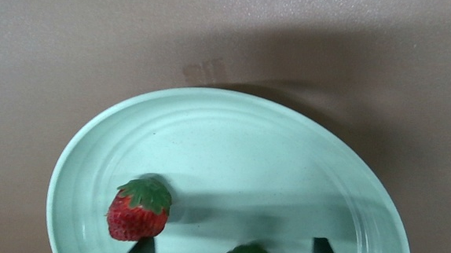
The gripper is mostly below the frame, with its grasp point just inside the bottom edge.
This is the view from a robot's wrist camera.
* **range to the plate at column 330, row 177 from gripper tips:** 64 mm
